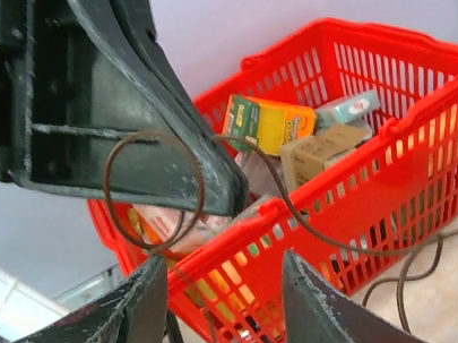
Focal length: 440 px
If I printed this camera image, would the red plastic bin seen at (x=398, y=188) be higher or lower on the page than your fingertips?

higher

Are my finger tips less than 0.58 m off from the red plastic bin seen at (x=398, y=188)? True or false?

true

